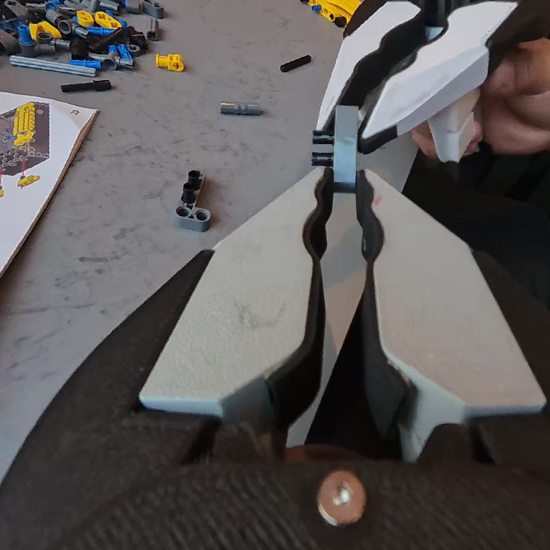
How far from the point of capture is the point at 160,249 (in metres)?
0.189

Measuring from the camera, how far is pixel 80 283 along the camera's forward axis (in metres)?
0.177

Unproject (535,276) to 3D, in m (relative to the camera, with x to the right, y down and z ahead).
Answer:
(0.215, 0.001, 0.309)

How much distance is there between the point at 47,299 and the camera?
171 mm

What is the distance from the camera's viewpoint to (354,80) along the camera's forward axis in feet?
0.491

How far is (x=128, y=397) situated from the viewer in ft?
0.242

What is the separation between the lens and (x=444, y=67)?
0.442 ft

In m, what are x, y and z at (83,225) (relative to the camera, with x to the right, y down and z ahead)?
(-0.078, -0.024, 0.190)

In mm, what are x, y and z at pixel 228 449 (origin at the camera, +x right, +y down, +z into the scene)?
(-5, 23, 64)

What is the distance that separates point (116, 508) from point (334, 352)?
0.412ft

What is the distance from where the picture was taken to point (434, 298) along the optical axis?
0.080 metres

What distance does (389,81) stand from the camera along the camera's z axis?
138 millimetres

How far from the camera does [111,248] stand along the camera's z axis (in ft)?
0.609
